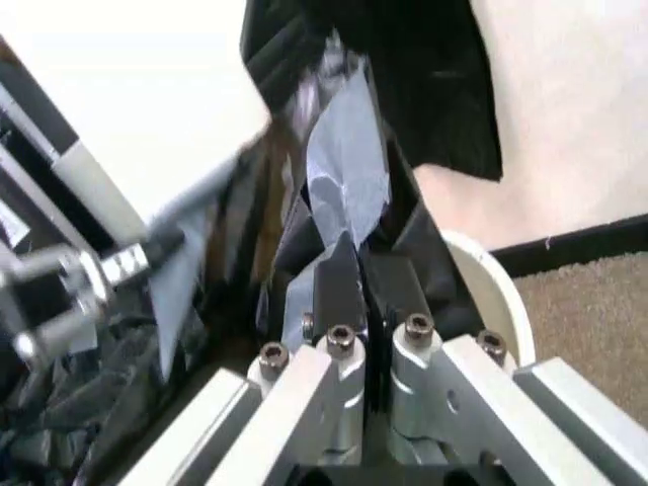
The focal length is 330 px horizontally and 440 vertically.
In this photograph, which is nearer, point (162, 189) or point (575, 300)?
point (575, 300)

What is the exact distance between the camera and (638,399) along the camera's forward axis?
39.9 centimetres

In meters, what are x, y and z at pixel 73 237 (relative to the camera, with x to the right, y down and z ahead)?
(-0.793, -0.016, 1.039)

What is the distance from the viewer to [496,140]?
38.8 cm

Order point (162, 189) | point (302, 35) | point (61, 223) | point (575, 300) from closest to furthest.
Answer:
point (302, 35) < point (575, 300) < point (162, 189) < point (61, 223)

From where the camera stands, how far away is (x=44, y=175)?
3.342ft

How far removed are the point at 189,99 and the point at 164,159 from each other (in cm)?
13.4

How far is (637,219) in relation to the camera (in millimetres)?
472

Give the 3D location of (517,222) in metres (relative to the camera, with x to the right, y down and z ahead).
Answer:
(0.317, -0.026, 0.525)

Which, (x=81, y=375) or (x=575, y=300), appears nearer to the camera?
(x=575, y=300)

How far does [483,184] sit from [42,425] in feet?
3.179

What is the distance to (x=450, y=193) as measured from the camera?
53.3 centimetres

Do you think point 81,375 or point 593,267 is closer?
point 593,267

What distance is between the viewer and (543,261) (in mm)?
542

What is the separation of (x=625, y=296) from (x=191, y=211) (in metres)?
0.587

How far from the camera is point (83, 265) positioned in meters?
0.204

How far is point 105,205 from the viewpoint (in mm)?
1046

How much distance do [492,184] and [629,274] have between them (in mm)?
220

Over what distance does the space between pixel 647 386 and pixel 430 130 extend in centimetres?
35.9

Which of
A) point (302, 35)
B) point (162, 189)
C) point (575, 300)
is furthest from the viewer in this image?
point (162, 189)

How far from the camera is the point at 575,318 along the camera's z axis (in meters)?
0.488

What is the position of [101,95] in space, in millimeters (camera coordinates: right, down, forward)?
(-408, -207, 604)

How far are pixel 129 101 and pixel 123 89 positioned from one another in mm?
18
